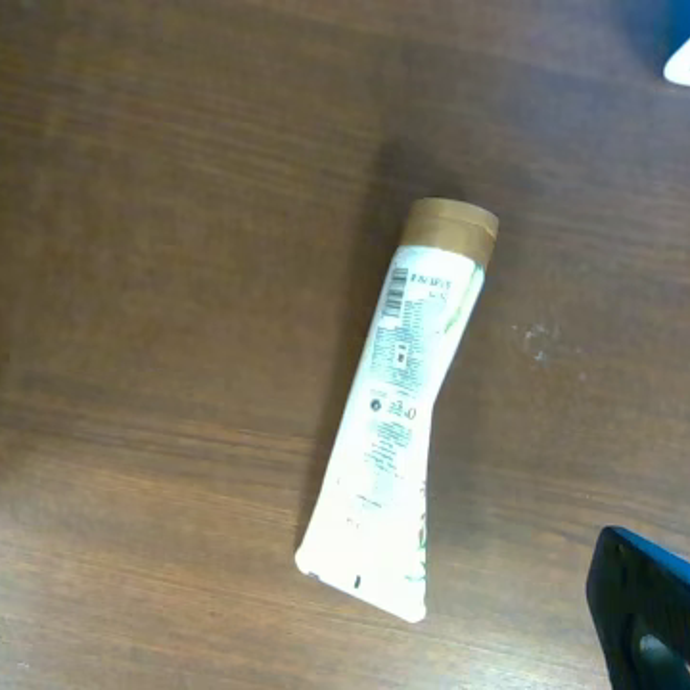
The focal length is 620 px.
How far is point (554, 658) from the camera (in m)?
0.358
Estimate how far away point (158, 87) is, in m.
0.357
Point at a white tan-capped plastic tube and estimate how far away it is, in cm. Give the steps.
Location: (359, 554)
Edges: (358, 596), (432, 200)
Size in pixels = √((432 − 358)² + (596 − 200)²) = 403 px
Real size ≈ 21.0 cm
Distance from the camera = focal length × real size ÷ size in pixels = 620 × 21.0 ÷ 403 = 32.3 cm
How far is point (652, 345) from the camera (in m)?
0.361
